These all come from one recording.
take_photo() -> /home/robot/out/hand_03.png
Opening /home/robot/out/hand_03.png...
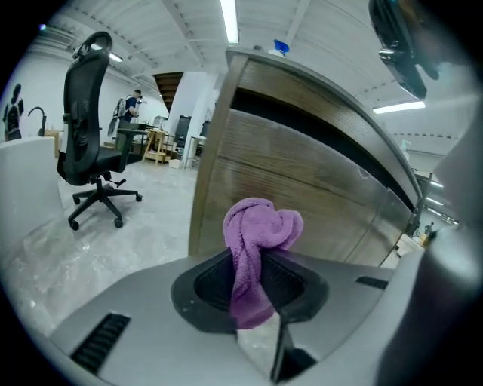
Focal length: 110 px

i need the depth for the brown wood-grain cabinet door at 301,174 5.6 inches
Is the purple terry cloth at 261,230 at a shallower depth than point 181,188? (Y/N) Y
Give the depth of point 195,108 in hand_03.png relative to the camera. 87.2 inches
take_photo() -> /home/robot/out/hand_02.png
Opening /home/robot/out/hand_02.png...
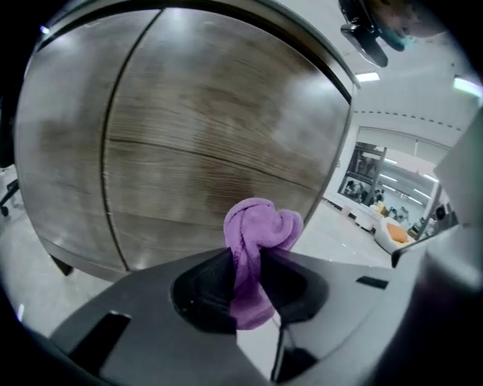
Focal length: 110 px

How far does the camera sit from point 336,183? 113.6 inches
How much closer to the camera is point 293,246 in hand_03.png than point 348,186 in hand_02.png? 97.2 inches
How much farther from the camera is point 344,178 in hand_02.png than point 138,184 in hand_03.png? 64.5 inches
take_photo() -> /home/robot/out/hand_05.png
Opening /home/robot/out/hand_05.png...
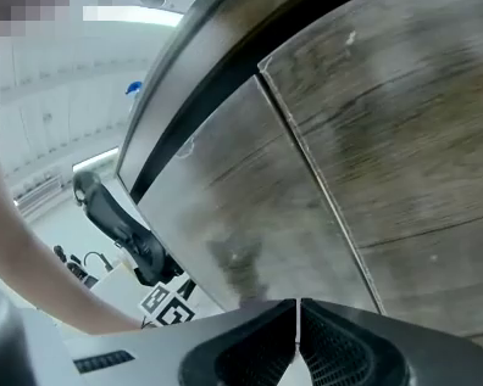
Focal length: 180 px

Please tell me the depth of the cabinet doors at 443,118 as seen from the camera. 2.9 inches
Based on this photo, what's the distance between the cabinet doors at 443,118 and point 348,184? 3.6 inches
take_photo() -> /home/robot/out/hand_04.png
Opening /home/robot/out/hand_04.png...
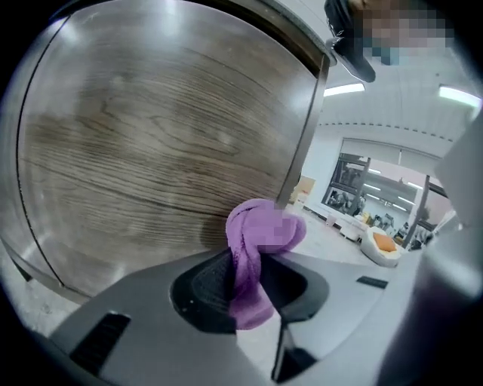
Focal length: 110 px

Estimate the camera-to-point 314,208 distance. 124.3 inches
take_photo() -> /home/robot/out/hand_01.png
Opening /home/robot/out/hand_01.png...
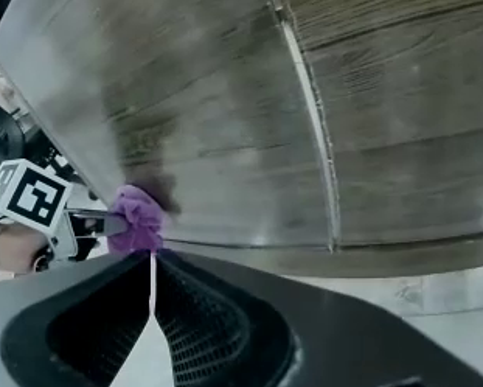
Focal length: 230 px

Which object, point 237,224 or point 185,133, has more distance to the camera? point 237,224
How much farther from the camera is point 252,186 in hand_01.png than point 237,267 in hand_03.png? 7.2 inches
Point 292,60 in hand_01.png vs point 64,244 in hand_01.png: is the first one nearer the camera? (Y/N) Y
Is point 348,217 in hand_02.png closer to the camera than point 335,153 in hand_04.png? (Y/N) Y
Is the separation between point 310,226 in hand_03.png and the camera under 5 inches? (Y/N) N
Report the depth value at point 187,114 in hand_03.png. 101.6 inches
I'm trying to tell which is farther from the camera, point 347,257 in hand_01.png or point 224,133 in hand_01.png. point 347,257 in hand_01.png
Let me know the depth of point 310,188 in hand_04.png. 127.4 inches
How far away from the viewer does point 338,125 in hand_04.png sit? 104.2 inches
